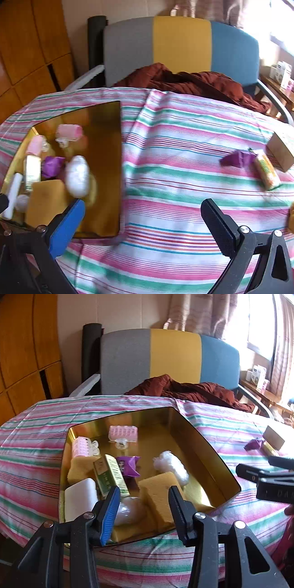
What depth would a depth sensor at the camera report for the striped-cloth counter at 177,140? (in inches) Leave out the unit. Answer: 11.1
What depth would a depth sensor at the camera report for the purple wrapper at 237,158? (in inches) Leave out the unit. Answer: 8.2
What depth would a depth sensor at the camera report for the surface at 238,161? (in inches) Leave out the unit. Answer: 8.0
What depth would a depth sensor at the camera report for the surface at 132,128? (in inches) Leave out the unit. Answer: 12.3
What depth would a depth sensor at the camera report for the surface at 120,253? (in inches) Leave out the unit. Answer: 5.7
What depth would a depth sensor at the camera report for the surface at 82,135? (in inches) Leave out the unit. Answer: 12.3
